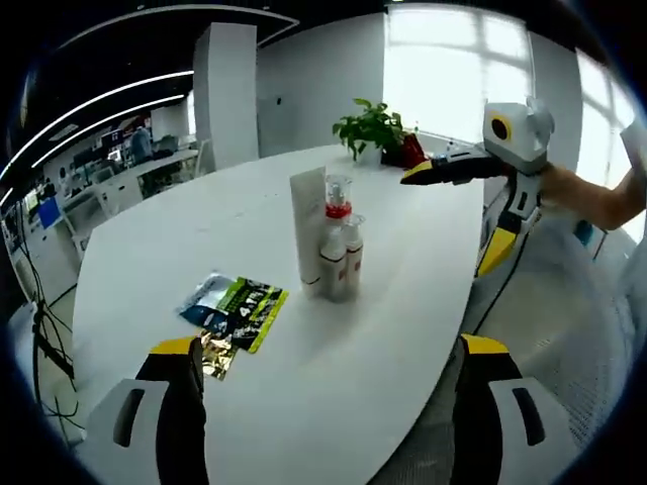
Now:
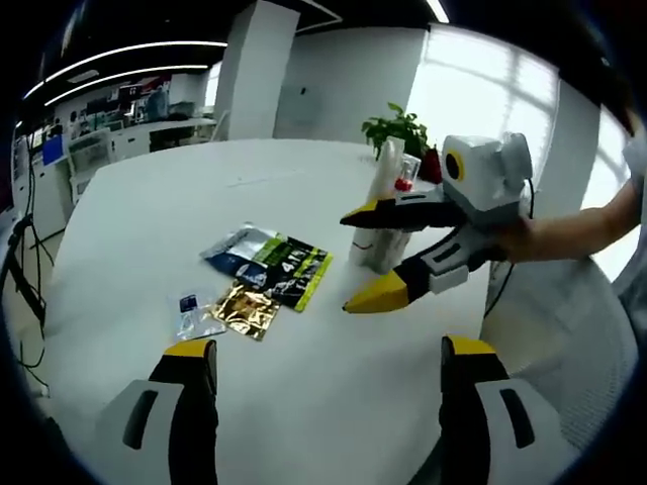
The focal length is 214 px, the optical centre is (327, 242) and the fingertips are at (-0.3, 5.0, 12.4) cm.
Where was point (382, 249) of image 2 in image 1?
[328, 280]
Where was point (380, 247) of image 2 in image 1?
[326, 278]
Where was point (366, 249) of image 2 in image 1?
[313, 283]
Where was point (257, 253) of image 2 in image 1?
[220, 301]
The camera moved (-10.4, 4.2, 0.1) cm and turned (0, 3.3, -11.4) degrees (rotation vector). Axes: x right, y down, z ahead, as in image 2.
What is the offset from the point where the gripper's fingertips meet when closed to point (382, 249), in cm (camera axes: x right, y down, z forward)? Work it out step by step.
Match in image 1: (328, 280)
Lens distortion: small
Without the rotation = (328, 280) rotated by (0, -3.3, 11.4) degrees = (308, 278)
Shift in x = 308 - 382 = -74 px
Pixels from centre = 308 - 327 = -19 px
Depth = (focal length · move right - pixels from centre · move ahead) / shift = (214 · (-10.4) - (-19) · 0.1) / (-74) = (-2225.6 - (-1.9)) / (-74) = -2223.7 / (-74) = 30.0 cm
Right of the camera ≈ 7.9 cm
Down from the camera ≈ 1.0 cm
From the fingertips = (right, down, depth) - fingertips = (7.9, 1.0, 30.0) - (-0.3, 5.0, 12.4) = (8.2, -4.0, 17.6) cm
Between the fingers? no
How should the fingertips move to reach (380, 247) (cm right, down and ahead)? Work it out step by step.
Match in image 1: (326, 278)
Lens distortion: small
Without the rotation = (326, 278) rotated by (0, -3.3, 11.4) degrees = (307, 276)
Shift in x = 307 - 380 = -73 px
Pixels from centre = 307 - 327 = -20 px
Depth = (focal length · move right - pixels from centre · move ahead) / shift = (214 · (-10.4) - (-20) · 0.1) / (-73) = (-2225.6 - (-2)) / (-73) = -2223.6 / (-73) = 30.5 cm
Right of the camera = (x - centre x) · depth / focal length = (380 - 327) · 30.5 / 214 = 7.6 cm
Down from the camera = (y - centre y) · depth / focal length = (247 - 242) · 30.5 / 214 = 0.7 cm
From the fingertips = (right, down, depth) - fingertips = (7.6, 0.7, 30.5) - (-0.3, 5.0, 12.4) = (7.9, -4.3, 18.1) cm
Between the fingers? no
